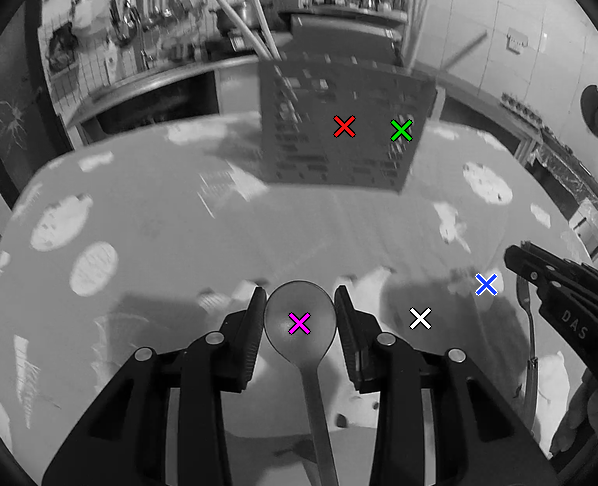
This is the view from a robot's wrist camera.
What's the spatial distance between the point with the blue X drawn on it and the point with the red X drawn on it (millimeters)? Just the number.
198
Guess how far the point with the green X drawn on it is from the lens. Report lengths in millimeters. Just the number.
189
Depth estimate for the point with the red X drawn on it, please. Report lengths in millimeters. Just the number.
191
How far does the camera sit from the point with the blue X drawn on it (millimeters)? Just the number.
174
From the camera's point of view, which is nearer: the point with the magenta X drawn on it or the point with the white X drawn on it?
point with the magenta X drawn on it
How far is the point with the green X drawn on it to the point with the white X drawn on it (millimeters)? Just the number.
163
